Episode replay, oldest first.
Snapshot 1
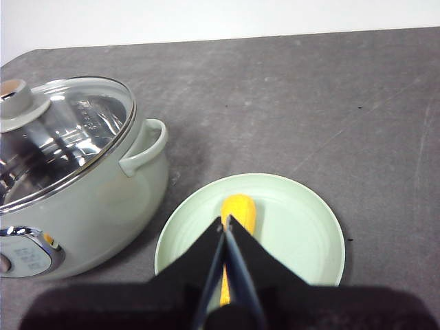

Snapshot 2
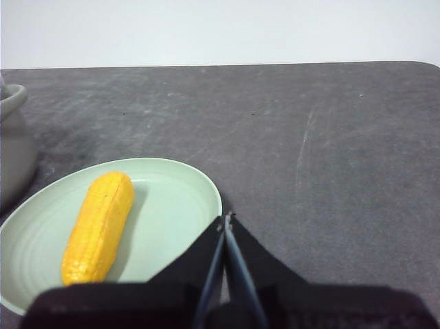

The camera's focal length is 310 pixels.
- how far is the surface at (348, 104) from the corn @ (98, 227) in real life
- 432 millimeters
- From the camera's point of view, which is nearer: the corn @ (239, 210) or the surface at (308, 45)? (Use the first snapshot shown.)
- the corn @ (239, 210)
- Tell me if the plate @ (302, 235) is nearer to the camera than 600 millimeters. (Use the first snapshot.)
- yes
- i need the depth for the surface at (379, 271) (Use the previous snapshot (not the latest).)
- 306 millimeters
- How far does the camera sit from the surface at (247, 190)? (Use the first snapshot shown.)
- 397 millimeters
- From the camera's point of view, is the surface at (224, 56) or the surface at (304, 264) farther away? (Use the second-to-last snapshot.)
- the surface at (224, 56)
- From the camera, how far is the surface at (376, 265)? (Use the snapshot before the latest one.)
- 311 millimeters
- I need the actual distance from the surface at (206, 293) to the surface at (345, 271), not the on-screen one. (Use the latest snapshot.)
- 202 millimeters
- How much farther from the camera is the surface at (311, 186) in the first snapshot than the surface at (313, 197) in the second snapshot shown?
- 73 millimeters
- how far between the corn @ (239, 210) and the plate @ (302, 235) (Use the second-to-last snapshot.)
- 76 millimeters
